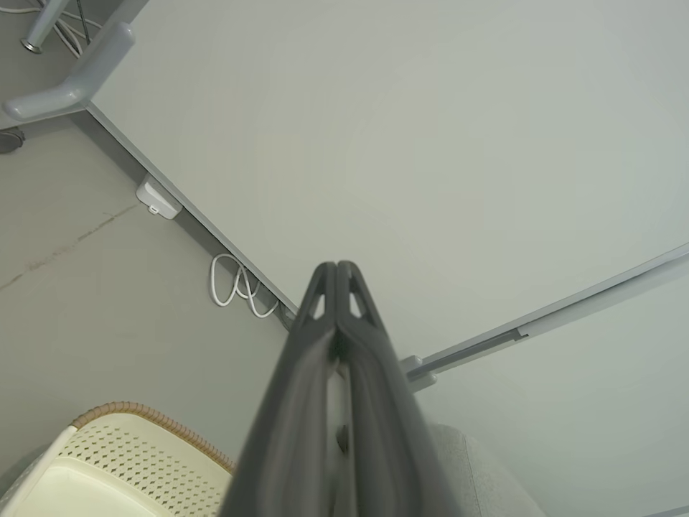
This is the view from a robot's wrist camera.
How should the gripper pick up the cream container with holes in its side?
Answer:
Pinch its rim and lift gently.
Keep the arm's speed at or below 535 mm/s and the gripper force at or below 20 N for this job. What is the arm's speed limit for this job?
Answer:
535 mm/s
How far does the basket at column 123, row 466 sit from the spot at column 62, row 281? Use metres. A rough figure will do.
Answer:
approx. 0.30 metres
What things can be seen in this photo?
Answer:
A cream woven-rimmed basket, a large pale tabletop, a white cable, a small white box at the table's edge and a grey floor.
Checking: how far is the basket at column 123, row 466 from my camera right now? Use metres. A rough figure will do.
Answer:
approx. 0.45 metres
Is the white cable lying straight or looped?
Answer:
Looped.
